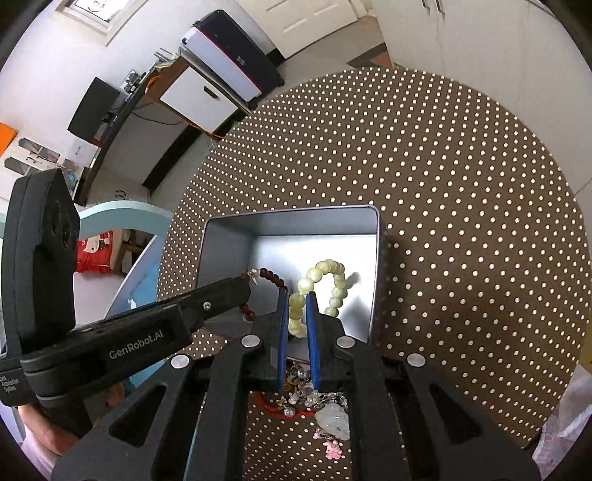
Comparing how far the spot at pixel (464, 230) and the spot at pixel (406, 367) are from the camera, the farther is the spot at pixel (464, 230).
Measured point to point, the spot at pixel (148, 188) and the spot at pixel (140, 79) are 1233 millimetres apart.
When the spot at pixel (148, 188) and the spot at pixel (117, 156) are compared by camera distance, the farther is the spot at pixel (148, 188).
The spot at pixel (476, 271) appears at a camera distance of 158 millimetres.
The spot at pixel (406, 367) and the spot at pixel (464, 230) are 170 millimetres apart.
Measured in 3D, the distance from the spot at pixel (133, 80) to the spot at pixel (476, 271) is 1996 millimetres.
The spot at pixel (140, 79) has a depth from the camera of 1031 millimetres.
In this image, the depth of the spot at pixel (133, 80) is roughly 1028 millimetres.
